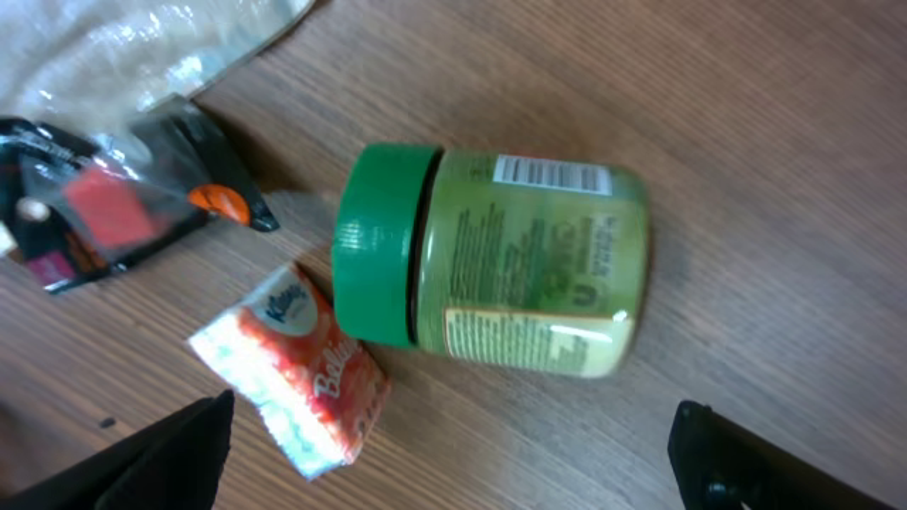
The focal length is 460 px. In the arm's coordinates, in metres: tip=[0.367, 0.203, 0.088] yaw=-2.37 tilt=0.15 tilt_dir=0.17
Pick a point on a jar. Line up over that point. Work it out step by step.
Jar: at (489, 254)
Going straight down, the gripper lands at: (463, 347)
Offset right in the image ≈ 0.006 m
Offset up in the image ≈ 0.028 m
Image right, in the arm's axes = (cos(yaw), sin(yaw)) = (cos(-2.37), sin(-2.37)) = (-0.717, -0.697)
Image up, in the arm's axes = (-sin(yaw), cos(yaw)) = (0.697, -0.717)
Move = offset right · image right + offset up · image up = 0.006 · (-0.717, -0.697) + 0.028 · (0.697, -0.717) = (0.015, -0.024) m
New position = tip + move = (0.367, 0.203) + (0.015, -0.024) = (0.382, 0.179) m
Length of the move = √(0.015² + (-0.024)²) = 0.028 m
Lined up already (within 0.02 m)? 0.028 ≥ 0.02, so no
